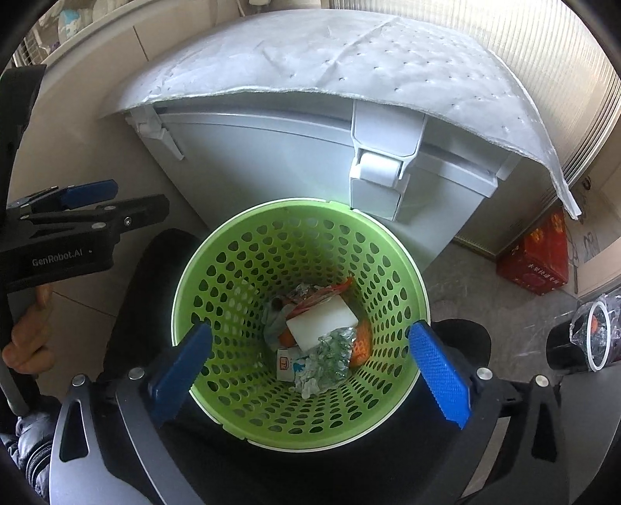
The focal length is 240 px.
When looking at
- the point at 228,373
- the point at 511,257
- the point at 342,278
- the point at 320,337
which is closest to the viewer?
the point at 228,373

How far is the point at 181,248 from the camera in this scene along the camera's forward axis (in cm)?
39.7

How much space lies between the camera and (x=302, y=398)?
0.323 meters

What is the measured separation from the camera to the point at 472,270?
771mm

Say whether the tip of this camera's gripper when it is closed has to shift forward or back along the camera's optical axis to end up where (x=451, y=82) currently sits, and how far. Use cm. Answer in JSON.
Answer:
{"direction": "back", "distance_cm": 2.3}

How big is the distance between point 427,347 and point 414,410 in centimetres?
20.0

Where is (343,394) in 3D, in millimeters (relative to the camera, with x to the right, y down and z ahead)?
(48, 195, 294)

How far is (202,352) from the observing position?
95 mm

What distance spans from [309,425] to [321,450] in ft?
0.167

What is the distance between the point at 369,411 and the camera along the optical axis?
188mm

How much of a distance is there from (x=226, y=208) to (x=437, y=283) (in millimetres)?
732

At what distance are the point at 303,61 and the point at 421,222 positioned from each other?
0.606ft

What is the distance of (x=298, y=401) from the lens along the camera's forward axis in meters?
0.305

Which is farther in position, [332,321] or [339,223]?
[332,321]

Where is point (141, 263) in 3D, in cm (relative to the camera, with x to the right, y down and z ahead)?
(-29.4, 1.2, 34.3)

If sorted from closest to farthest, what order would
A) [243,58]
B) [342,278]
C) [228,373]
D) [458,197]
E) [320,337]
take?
[243,58], [458,197], [228,373], [320,337], [342,278]

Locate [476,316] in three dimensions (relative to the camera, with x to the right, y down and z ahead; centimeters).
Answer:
(61.5, 22.2, 70.7)

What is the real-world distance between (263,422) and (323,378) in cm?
16.7

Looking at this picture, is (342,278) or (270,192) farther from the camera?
(342,278)

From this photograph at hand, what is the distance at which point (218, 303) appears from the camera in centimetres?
30.3

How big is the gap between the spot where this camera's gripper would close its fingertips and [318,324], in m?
0.239

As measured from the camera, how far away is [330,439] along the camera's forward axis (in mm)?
168

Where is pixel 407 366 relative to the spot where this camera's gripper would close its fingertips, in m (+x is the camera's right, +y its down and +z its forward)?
(0.091, 0.068, 0.066)

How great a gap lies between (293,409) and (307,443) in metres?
0.111

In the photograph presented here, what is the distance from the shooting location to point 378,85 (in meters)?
0.107

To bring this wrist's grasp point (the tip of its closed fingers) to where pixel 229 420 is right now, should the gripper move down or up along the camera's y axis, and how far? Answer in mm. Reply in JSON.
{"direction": "down", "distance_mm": 120}

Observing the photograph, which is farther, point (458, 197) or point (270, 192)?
point (270, 192)
